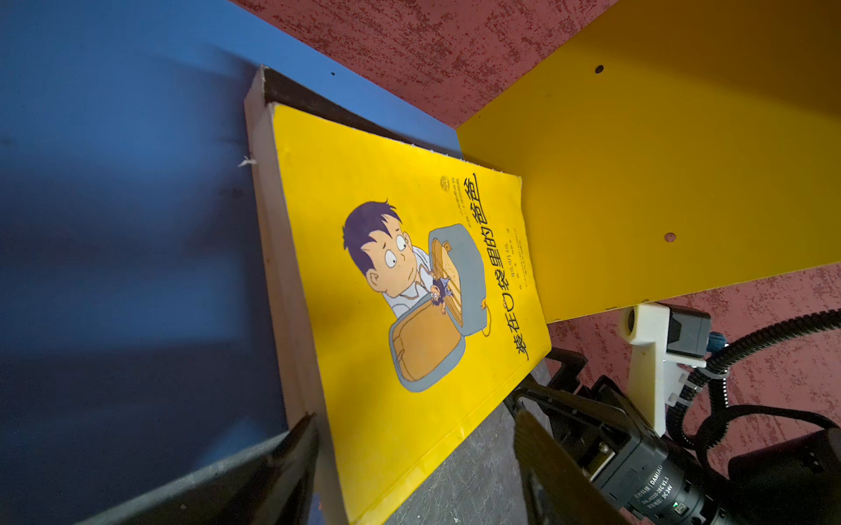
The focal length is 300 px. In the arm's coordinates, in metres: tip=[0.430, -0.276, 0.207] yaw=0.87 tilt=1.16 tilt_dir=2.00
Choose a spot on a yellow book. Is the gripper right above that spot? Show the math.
Yellow book: pixel (407, 314)
Spot straight below the gripper: (378, 432)
Offset right in the picture ≈ 0.012 m
Offset up in the picture ≈ 0.044 m
Picture right, in the arm's axes = (cos(yaw), sin(yaw)) = (cos(0.87), sin(0.87)) = (0.645, 0.764)
Picture up, in the arm's axes = (-sin(yaw), cos(yaw)) = (-0.764, 0.645)
Move = offset right × picture right + offset up × picture up = 0.012 × (0.645, 0.764) + 0.044 × (-0.764, 0.645) = (-0.026, 0.038) m
Goal = tip + move = (0.430, -0.276) + (-0.026, 0.038) = (0.404, -0.238) m
Length of the move = √((-0.026)² + 0.038²) = 0.046 m
Lined up (within 0.02 m)? 0.046 ≥ 0.02, so no
